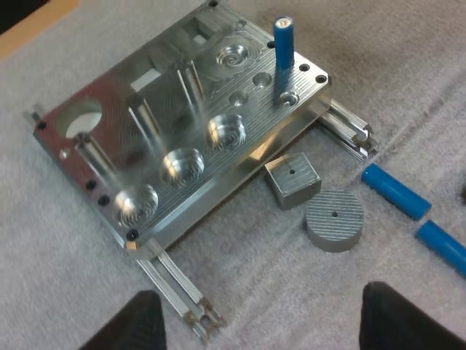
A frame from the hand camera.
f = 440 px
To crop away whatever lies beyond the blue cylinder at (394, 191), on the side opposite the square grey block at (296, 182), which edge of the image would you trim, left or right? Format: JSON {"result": "right"}
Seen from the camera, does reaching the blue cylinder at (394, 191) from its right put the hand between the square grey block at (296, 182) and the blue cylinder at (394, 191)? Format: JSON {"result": "no"}
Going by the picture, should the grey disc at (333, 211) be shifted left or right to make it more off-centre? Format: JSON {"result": "right"}
